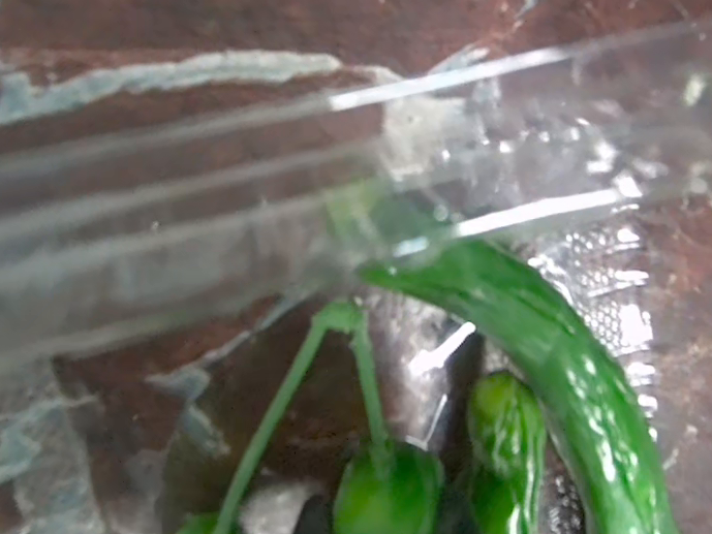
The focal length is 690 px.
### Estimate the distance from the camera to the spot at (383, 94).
9.3 centimetres

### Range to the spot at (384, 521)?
9.4 centimetres

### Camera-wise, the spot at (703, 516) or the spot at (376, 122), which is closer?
The spot at (376, 122)

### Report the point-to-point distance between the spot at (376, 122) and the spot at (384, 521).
4.8 centimetres

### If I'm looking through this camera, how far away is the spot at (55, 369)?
9.9 centimetres

